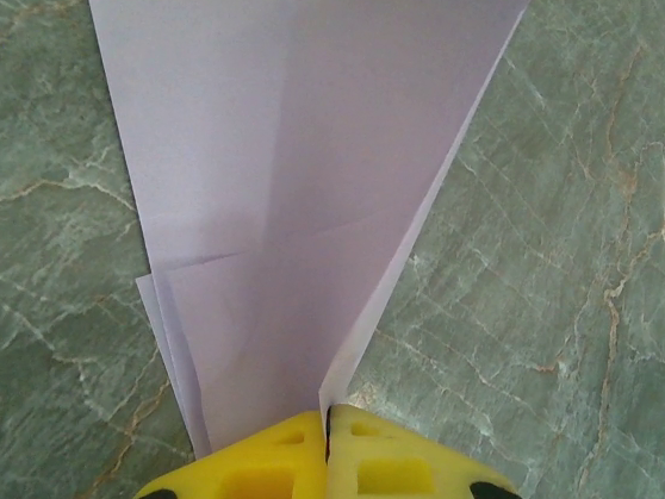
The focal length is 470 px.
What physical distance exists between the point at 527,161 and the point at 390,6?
6.1 cm

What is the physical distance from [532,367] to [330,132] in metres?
0.08

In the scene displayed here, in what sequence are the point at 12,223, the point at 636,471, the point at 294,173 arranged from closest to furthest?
the point at 12,223 → the point at 294,173 → the point at 636,471

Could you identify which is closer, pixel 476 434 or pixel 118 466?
pixel 118 466

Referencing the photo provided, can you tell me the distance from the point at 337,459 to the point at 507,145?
0.353ft

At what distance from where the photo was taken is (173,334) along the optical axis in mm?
85

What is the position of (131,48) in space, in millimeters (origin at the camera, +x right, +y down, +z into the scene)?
(-38, -39, 90)

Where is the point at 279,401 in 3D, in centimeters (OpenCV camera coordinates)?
(-1.1, 3.1, 9.4)

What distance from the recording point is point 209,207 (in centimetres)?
9.3

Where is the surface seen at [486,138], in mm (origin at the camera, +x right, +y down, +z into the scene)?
(45, -32, 136)

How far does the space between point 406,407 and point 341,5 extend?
10.3cm

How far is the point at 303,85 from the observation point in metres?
0.11

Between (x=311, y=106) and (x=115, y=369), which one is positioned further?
(x=311, y=106)

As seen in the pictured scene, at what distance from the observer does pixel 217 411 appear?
3.41 inches

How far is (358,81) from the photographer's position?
0.397 ft

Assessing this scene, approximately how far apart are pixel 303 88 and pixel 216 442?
3.13 inches

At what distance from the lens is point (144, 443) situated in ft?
0.26

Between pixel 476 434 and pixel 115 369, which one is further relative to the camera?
pixel 476 434

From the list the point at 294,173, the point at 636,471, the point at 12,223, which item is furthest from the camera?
the point at 636,471

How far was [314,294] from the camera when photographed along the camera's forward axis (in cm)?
10.3

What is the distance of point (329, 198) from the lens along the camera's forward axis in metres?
0.11

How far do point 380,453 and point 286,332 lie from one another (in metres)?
0.04

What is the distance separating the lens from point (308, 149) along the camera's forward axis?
0.11 m
